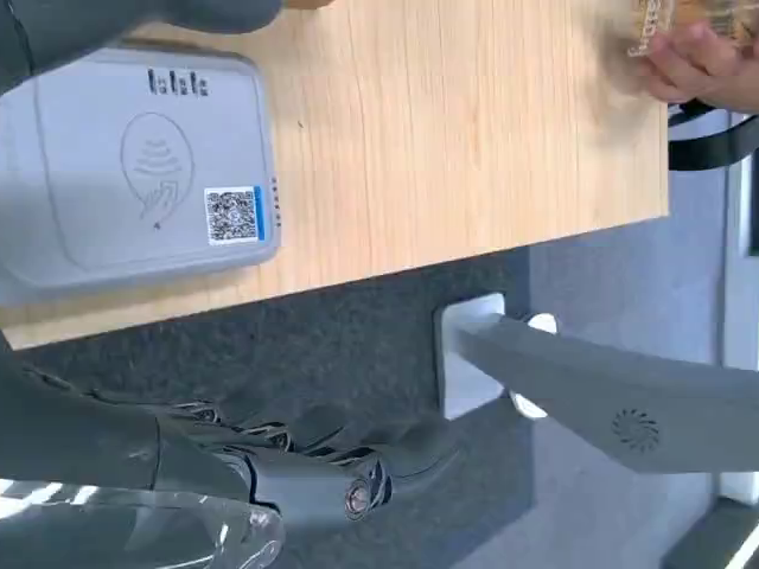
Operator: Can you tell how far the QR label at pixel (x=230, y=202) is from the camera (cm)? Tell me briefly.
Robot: Around 20.3 cm.
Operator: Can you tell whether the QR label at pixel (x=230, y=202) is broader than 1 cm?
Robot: Yes
